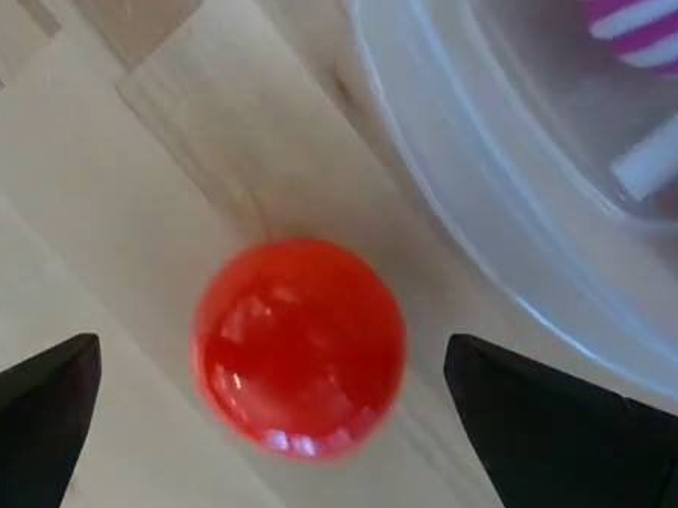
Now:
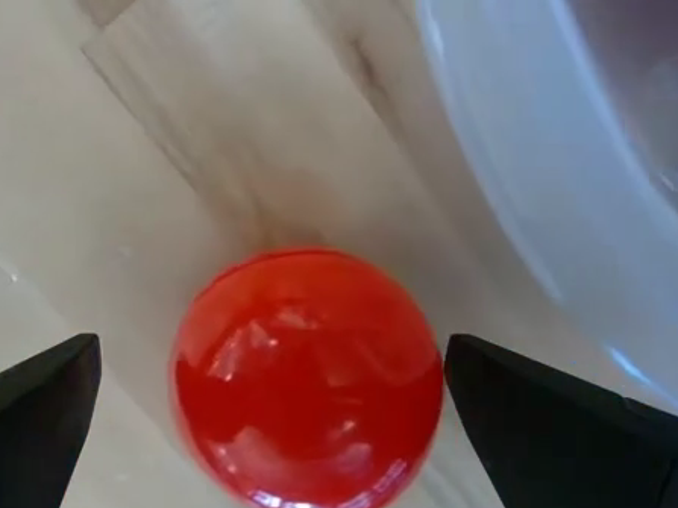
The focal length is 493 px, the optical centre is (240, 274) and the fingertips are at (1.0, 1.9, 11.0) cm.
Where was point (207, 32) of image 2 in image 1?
[213, 69]
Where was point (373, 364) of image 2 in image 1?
[349, 328]
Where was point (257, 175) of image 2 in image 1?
[255, 180]
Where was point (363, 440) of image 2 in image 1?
[342, 391]
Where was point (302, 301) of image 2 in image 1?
[292, 280]
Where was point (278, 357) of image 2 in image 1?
[274, 323]
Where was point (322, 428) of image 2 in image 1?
[306, 378]
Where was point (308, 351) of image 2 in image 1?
[297, 319]
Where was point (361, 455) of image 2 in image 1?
[338, 401]
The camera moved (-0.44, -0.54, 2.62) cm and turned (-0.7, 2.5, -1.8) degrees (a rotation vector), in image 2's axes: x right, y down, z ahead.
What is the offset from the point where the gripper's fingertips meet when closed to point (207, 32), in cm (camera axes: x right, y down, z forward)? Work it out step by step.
Match in image 1: (213, 69)
Lens distortion: small
Without the rotation = (213, 69) rotated by (0.7, -2.5, 1.8) degrees = (198, 60)
Disparity in y = 60 − 32 = 28 px
Pixels from centre = 60 − 274 = -214 px
Depth = (focal length × move down − pixels from centre × move ahead) / disparity = (493 × (-0.54) − (-214) × 2.62) / 28 = (-266.22 − (-560.68)) / 28 = 294.46 / 28 = 10.5 cm
Right of the camera = (x − centre x) × depth / focal length = (207 − 240) × 10.5 / 493 = -0.7 cm
Down from the camera = (y − centre y) × depth / focal length = (32 − 274) × 10.5 / 493 = -5.2 cm
From the fingertips = (right, down, depth) − fingertips = (-0.7, -5.2, 10.5) − (1.0, 1.9, 11.0) = (-1.7, -7.1, -0.5) cm
If I closed now, would that point be between the fingertips? no
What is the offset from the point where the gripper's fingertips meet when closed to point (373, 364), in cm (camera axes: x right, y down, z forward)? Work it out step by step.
Match in image 1: (349, 328)
Lens distortion: small
Without the rotation = (349, 328) rotated by (0.7, -2.5, 1.8) degrees = (325, 325)
Disparity in x = 325 − 373 = -48 px
Pixels from centre = 325 − 240 = 85 px
Depth = (focal length × move right − pixels from centre × move ahead) / disparity = (493 × (-0.44) − 85 × 2.62) / (-48) = (-216.92 − 222.7) / (-48) = -439.62 / (-48) = 9.2 cm
Right of the camera = (x − centre x) × depth / focal length = (373 − 240) × 9.2 / 493 = 2.5 cm
Down from the camera = (y − centre y) × depth / focal length = (364 − 274) × 9.2 / 493 = 1.7 cm
From the fingertips = (right, down, depth) − fingertips = (2.5, 1.7, 9.2) − (1.0, 1.9, 11.0) = (1.5, -0.2, -1.8) cm
If I closed now, would that point be between the fingertips? yes
